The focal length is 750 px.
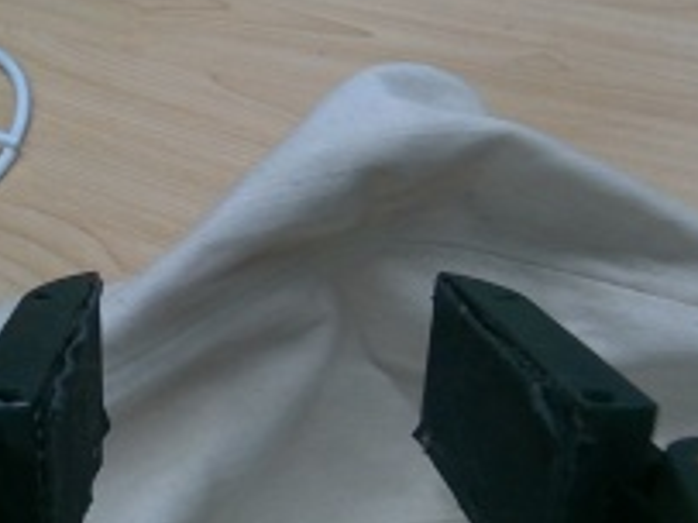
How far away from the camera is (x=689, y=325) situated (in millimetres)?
172

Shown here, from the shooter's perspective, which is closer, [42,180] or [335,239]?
[335,239]

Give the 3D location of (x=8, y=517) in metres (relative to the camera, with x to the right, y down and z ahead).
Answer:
(-0.033, 0.025, 0.067)

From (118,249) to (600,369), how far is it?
21.6cm

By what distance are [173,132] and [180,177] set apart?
2.7cm

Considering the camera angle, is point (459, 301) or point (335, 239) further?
point (335, 239)

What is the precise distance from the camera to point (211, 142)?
0.995 feet

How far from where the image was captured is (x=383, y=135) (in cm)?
13.9

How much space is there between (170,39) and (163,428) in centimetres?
23.4

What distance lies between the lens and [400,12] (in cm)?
35.9

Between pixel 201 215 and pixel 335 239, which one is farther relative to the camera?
pixel 201 215

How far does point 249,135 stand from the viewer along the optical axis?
0.306m

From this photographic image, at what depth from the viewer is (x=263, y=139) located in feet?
1.003

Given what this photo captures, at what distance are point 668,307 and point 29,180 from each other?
0.231 metres

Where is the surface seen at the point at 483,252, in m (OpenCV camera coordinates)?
(0.028, -0.002, 0.173)

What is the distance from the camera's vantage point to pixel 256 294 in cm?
16.0

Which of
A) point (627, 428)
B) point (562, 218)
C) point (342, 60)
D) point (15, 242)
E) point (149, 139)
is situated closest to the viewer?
point (627, 428)

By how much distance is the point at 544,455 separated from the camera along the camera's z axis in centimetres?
7.9

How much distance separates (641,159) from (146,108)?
19.5 centimetres

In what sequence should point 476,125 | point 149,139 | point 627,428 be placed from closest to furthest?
point 627,428 → point 476,125 → point 149,139

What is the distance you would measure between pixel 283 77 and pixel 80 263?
0.125 m

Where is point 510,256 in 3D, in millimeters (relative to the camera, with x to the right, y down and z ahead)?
(34, -1, 174)

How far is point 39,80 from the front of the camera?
12.85 inches
